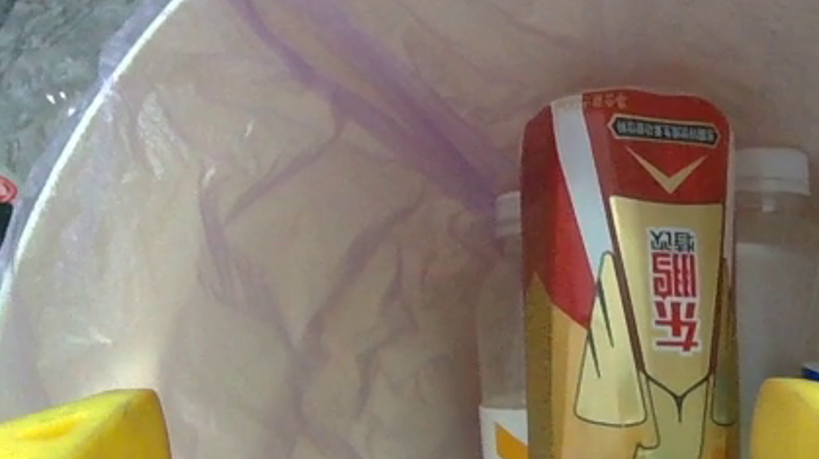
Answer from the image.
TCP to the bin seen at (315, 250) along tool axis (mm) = 148
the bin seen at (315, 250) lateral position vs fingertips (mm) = left 47
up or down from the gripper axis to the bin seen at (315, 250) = down
